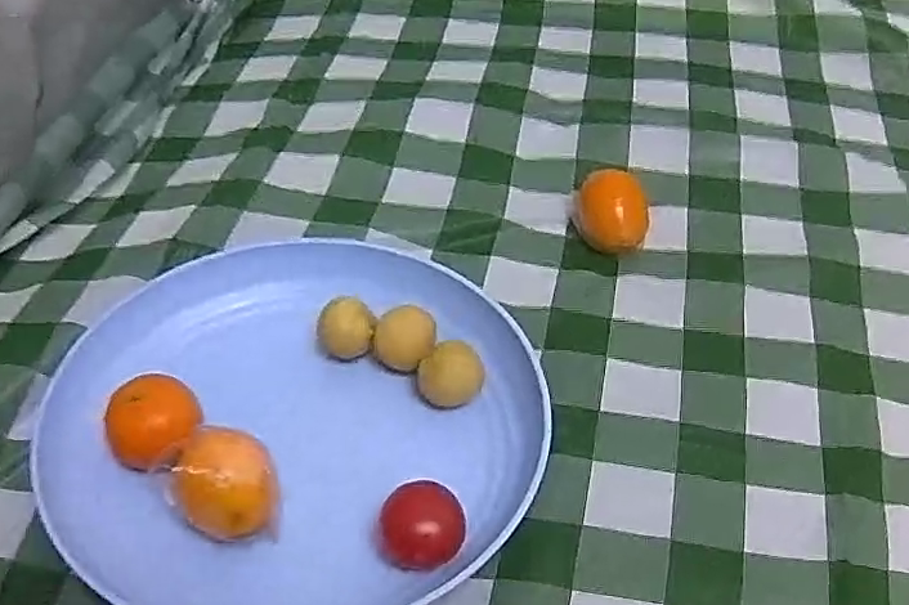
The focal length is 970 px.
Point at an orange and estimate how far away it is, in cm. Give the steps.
Location: (151, 411)
Edge pixels: (116, 456), (179, 381)
Size in the image = sqrt((179 - 116)^2 + (456 - 381)^2) = 98 px
Physical size ≈ 3.8 cm
Depth = focal length * physical size / size in the image = 970 * 3.8 / 98 = 37.6 cm
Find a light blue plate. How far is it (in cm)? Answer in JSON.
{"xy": [223, 325], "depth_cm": 42.1}
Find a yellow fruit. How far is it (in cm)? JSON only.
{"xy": [452, 376], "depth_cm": 37.5}
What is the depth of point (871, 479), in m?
0.34
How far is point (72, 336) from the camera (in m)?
0.41
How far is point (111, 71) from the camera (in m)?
0.53
